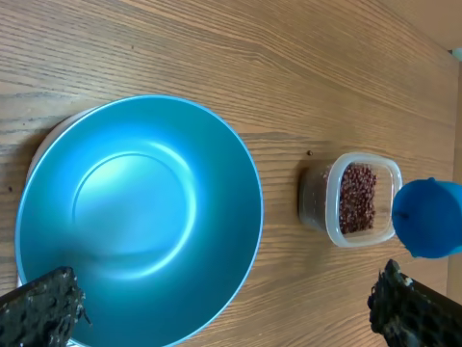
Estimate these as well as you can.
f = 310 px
| the small blue scoop from gripper fingertips | 31.7cm |
| side offset from the fingertips to the round blue bowl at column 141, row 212 | 7.7cm to the left |
| forward gap from the jaw tips along the gripper's axis to the round blue bowl | 15.1cm |
